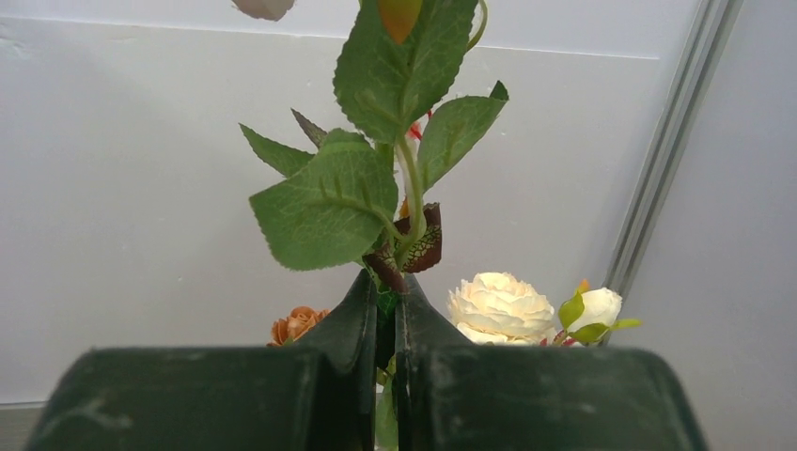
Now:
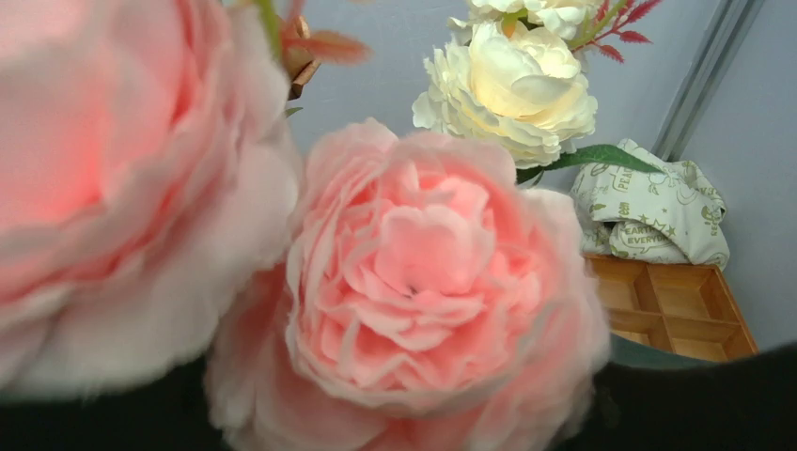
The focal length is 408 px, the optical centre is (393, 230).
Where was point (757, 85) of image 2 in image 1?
[656, 299]
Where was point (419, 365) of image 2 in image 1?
out of view
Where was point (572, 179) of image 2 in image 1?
hidden
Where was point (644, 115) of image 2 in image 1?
hidden
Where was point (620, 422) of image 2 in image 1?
on the gripper
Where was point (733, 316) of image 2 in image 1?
out of view
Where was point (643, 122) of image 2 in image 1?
hidden
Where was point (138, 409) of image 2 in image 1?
on the gripper
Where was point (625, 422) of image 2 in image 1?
on the gripper
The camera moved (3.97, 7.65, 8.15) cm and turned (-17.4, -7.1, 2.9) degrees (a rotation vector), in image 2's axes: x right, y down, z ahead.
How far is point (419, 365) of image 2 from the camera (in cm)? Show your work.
Match in image 1: out of view, so can't triangulate
Depth ≈ 6.6 cm
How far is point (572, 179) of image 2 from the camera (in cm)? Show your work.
Match in image 1: hidden, so can't triangulate
Depth ≈ 66.6 cm
